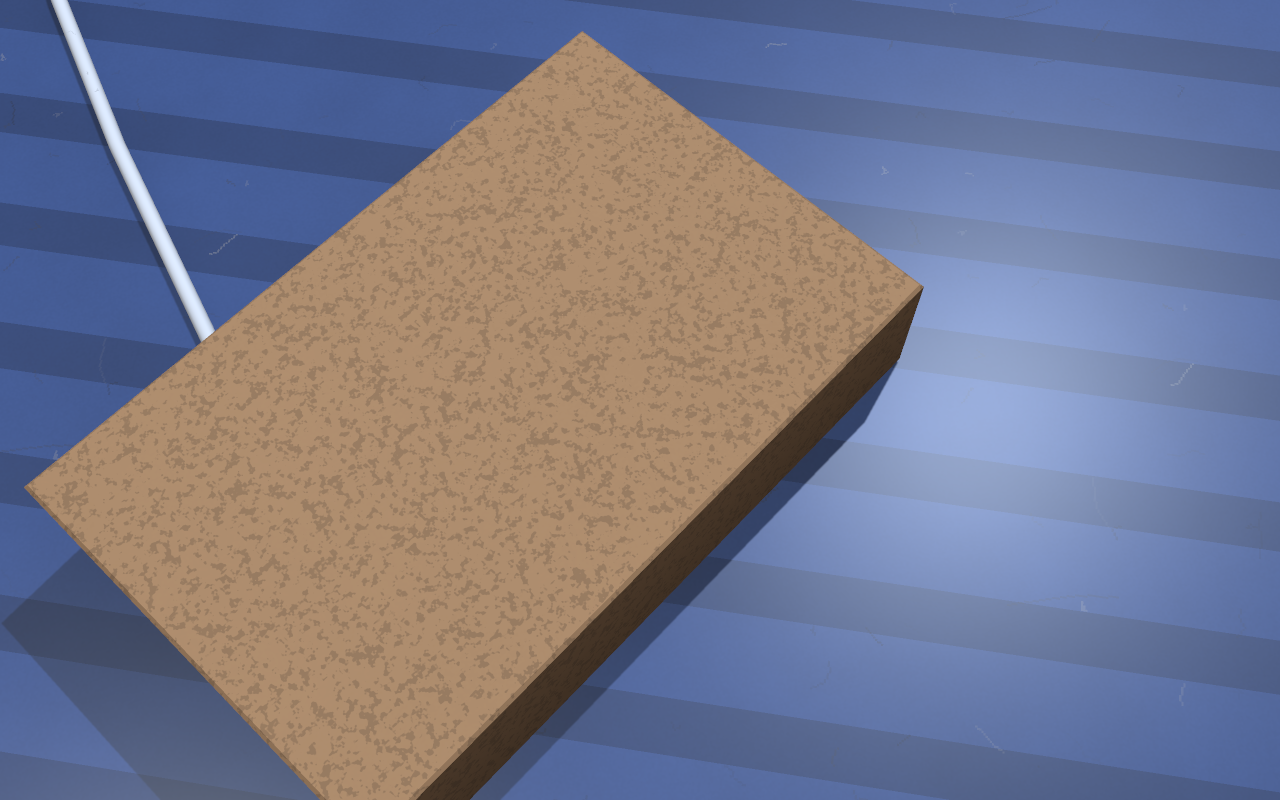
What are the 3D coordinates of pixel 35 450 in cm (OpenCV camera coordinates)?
(-13.8, 1.2, 33.2)

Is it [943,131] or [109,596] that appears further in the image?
[943,131]

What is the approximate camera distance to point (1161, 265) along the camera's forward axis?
13.95 inches

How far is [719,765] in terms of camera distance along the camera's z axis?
300 mm

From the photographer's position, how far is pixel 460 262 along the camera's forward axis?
31.4 cm

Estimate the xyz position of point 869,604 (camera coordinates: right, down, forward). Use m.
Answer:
(0.050, 0.045, 0.316)

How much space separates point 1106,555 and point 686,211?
4.72 inches

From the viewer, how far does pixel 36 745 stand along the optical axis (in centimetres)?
30.2

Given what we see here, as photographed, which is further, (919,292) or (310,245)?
(310,245)

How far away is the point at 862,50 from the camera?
0.384 meters

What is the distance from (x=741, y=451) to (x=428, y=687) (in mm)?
77

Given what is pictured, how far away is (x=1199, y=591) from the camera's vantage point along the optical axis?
317mm

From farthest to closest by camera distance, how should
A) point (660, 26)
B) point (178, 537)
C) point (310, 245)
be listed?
point (660, 26) > point (310, 245) > point (178, 537)

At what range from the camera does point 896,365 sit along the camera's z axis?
34.2 centimetres

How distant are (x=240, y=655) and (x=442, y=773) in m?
0.045

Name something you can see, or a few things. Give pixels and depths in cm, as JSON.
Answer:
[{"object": "box", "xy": [482, 430], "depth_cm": 29.6}]

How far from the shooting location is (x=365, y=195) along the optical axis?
36.3 centimetres
